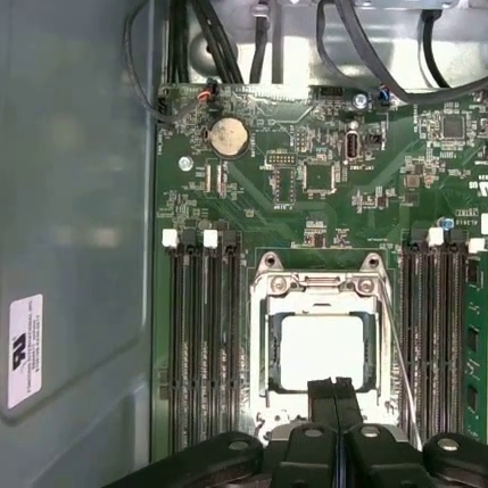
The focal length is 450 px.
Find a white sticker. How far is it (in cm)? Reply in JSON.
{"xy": [26, 312], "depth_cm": 13.3}
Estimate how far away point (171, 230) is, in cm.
22.6
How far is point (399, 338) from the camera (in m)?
0.243
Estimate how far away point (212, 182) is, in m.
0.245
